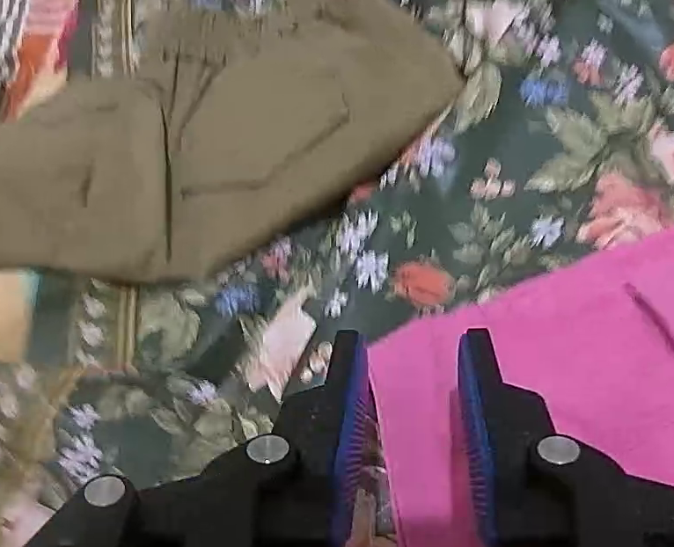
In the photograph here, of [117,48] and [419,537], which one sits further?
[117,48]

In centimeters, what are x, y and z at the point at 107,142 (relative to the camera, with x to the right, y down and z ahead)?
(-16.1, -8.5, 34.3)

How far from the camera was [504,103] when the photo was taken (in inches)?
9.36

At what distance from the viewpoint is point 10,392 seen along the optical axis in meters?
0.23

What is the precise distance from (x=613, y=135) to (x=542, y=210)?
0.184 ft

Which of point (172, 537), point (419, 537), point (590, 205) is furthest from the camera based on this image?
point (590, 205)

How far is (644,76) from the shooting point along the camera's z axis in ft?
0.78

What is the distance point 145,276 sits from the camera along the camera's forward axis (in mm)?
303

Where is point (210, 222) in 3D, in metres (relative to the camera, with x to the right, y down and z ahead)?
(-0.076, -0.029, 0.316)

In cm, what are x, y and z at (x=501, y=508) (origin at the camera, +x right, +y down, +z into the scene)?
(2.3, 3.5, 7.1)

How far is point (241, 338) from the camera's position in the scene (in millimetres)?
281

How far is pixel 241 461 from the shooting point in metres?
0.08

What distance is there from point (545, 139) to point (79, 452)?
270 mm

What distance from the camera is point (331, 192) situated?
11.44 inches

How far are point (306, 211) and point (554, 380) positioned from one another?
0.18 meters

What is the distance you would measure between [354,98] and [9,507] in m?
0.29

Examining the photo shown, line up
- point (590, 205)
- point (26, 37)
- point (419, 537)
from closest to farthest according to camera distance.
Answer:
1. point (419, 537)
2. point (590, 205)
3. point (26, 37)

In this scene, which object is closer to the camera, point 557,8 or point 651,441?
point 651,441

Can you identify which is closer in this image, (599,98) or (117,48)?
(599,98)

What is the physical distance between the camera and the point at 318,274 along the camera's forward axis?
0.24 metres

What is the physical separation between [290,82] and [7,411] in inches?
10.14

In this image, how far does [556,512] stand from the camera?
6.9cm

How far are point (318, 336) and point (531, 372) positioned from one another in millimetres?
82
